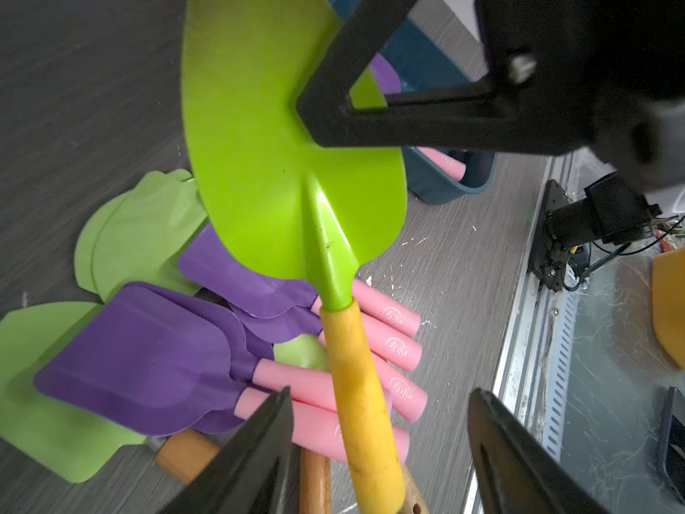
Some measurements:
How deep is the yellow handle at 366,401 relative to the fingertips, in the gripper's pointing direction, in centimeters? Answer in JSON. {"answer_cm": 1.5}
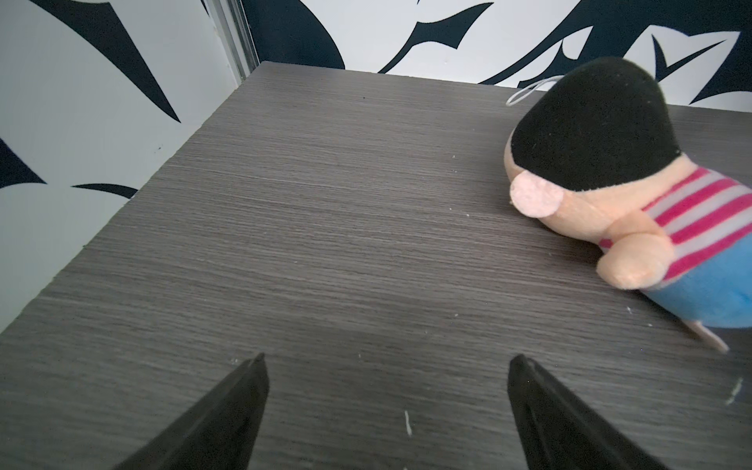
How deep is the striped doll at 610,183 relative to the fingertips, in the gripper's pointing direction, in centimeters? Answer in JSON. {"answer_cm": 8.1}
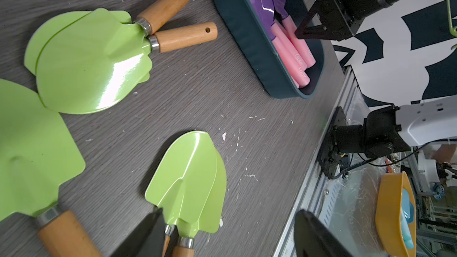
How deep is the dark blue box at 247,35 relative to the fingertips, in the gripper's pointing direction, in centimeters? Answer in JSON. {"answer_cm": 25.9}
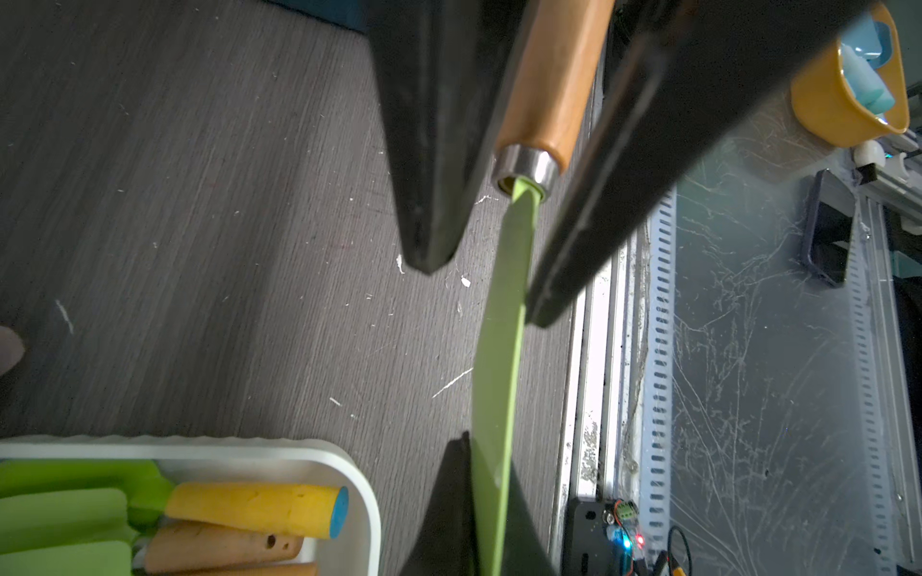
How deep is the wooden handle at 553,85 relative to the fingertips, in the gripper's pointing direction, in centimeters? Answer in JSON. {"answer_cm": 3.3}
